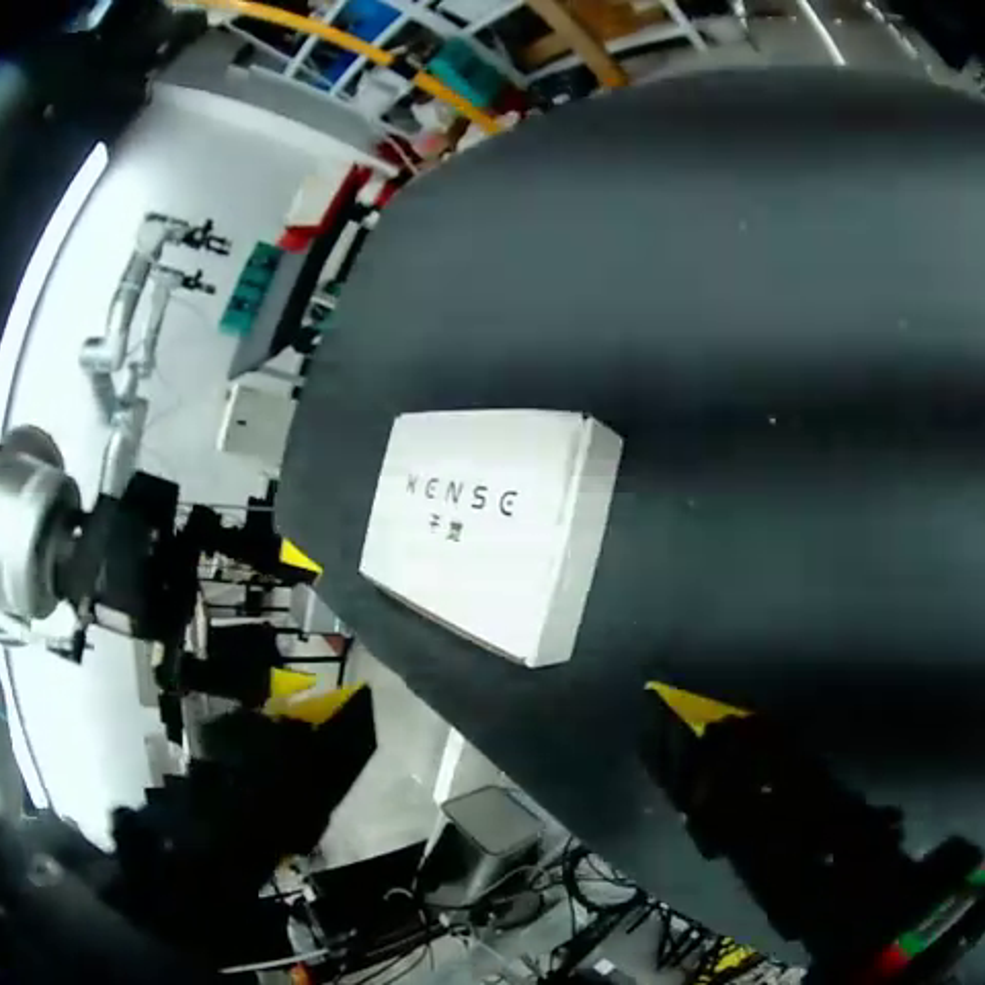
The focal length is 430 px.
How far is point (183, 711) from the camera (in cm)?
220.4
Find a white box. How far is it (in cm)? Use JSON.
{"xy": [487, 522], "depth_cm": 27.2}
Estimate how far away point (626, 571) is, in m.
0.243
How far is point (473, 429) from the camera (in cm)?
29.9
